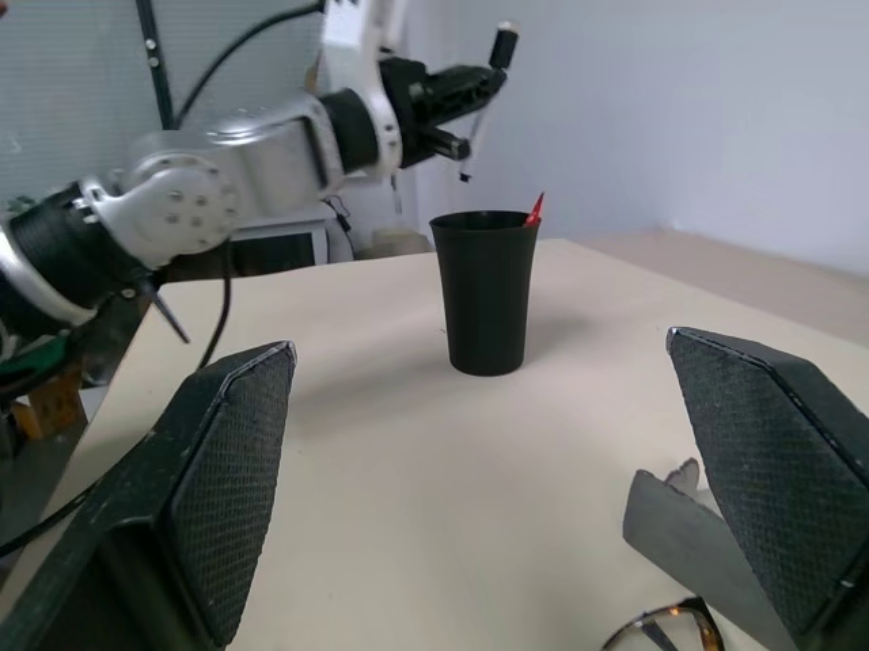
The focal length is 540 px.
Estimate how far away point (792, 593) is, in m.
0.068
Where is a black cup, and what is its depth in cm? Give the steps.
Position in the image: (481, 305)
Edges: (443, 293), (528, 293)
Size in pixels = 528 - 443 = 85 px
Real size ≈ 6.5 cm
Distance = focal length · real size / size in pixels = 540 · 6.5 / 85 = 41.3 cm
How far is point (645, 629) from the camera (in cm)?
20.4
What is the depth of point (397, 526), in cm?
26.1
